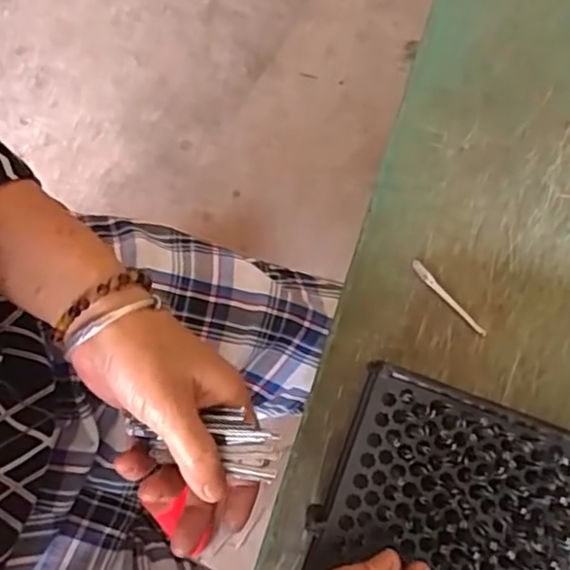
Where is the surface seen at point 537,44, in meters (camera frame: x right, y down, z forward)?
(0.184, -0.176, 0.463)

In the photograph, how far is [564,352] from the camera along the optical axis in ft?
1.392

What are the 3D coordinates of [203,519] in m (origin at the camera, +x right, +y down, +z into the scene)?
(-0.043, 0.124, 0.340)

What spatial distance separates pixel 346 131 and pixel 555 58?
2.210ft

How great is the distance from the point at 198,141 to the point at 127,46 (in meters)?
0.241

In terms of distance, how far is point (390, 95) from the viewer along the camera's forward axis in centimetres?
110.7

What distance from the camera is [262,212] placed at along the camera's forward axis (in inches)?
42.86

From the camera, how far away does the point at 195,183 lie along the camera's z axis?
1.088 m

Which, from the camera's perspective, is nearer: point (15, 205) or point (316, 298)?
point (15, 205)

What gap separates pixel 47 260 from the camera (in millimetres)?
336

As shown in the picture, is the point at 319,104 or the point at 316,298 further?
the point at 319,104

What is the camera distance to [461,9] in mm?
467

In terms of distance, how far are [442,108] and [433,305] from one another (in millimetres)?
144

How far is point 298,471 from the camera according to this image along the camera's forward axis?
0.414 m

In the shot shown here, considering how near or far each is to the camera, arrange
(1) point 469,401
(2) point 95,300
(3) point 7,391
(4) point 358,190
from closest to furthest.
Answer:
(2) point 95,300
(1) point 469,401
(3) point 7,391
(4) point 358,190

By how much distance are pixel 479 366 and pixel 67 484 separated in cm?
29.5

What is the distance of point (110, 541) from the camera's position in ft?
1.552

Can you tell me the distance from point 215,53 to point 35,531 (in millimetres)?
911

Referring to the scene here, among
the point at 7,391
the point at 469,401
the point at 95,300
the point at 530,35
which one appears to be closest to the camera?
the point at 95,300

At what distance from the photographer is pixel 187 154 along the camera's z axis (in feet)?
3.618

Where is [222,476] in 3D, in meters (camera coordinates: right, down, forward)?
(-0.033, 0.100, 0.337)

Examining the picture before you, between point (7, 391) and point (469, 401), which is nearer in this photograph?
point (469, 401)

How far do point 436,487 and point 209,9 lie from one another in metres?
1.068
